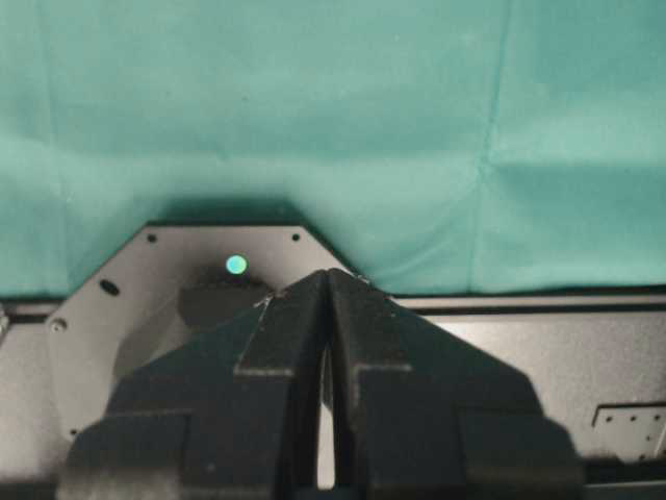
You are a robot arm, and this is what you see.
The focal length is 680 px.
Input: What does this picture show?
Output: It shows a gripper's dark fingers in front of metal plates and a wrinkled green cloth.
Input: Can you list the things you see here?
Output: Green cloth, metal plates, dark gripper fingers, small round green spot
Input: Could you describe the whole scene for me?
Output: A creased green cloth fills the upper part of the view. Below it are grey metal surfaces, including an angular plate with holes and a small round green spot. Two dark gripper fingers reach in from the bottom edge.
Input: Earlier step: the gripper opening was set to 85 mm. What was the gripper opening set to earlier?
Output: 85 mm
Input: Which would the camera see as farther away: the spot at pixel [664, 348] or the spot at pixel [177, 173]? Use a full sentence.
Output: Between the spot at pixel [664, 348] and the spot at pixel [177, 173], the one lying at greater depth is the spot at pixel [664, 348].
